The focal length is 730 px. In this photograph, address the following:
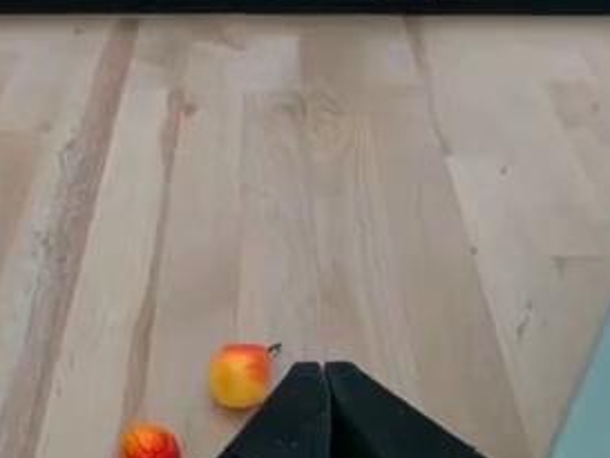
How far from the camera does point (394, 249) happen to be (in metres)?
0.443

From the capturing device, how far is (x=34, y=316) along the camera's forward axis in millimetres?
388

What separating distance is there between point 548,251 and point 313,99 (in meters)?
0.212

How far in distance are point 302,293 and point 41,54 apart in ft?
1.108

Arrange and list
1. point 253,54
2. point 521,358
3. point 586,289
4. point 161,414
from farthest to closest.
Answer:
point 253,54 → point 586,289 → point 521,358 → point 161,414

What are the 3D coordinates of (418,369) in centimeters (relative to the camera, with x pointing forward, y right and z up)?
(37.7, 5.8, -7.4)

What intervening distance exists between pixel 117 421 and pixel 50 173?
0.675 ft

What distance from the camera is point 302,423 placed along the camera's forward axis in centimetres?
8.1

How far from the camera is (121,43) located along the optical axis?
2.001 ft

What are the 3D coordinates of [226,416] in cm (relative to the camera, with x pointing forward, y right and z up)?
(34.8, -3.9, -9.2)

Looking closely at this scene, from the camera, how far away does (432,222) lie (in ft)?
1.517

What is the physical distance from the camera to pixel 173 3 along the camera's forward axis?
2.119ft

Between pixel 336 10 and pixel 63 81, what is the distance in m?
0.251

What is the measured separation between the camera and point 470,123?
546 millimetres

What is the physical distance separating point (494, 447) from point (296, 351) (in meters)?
0.109

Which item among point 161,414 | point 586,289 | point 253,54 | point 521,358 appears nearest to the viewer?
point 161,414

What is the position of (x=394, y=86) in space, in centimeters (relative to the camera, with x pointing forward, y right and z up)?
(57.8, 6.8, 11.1)

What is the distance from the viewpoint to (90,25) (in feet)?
2.069

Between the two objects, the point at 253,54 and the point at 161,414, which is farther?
the point at 253,54

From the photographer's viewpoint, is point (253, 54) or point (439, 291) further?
point (253, 54)

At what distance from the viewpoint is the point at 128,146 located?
50.5 centimetres

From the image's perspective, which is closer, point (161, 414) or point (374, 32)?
point (161, 414)

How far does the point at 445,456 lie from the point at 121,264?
0.368 meters
